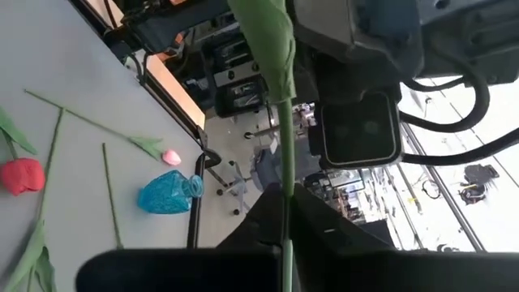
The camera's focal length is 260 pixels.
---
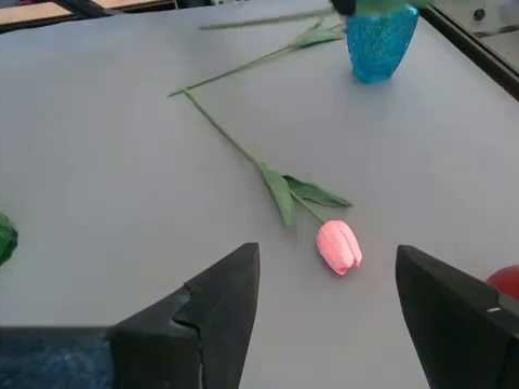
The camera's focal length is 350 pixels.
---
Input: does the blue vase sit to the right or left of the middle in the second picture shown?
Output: right
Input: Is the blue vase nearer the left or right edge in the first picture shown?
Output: left
